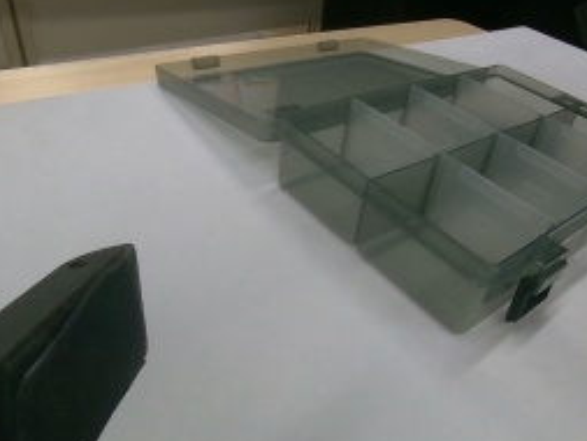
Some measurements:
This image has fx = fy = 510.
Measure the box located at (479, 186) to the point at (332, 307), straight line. 8.6 cm.
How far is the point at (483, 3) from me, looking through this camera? 123.9 cm.
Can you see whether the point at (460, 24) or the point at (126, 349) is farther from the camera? The point at (460, 24).
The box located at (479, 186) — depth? 22.4 cm.
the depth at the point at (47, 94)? 37.4 cm.
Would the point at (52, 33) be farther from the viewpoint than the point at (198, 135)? Yes.
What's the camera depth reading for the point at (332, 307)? 20.7 cm.
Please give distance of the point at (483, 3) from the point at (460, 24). 71.0 cm.
